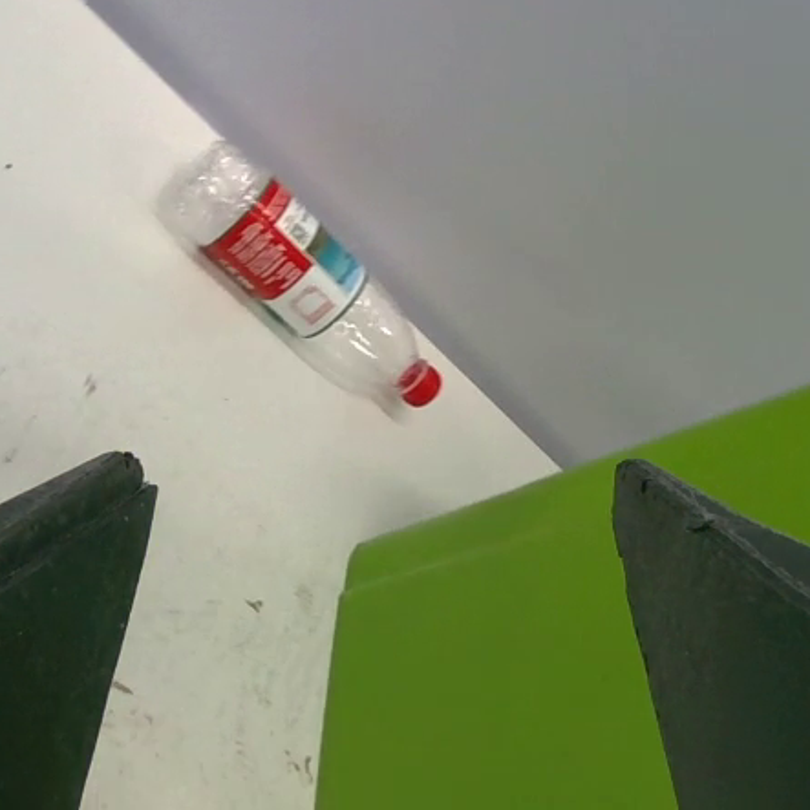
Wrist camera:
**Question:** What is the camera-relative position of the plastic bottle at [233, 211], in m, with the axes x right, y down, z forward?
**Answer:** (-0.106, -0.106, 0.493)

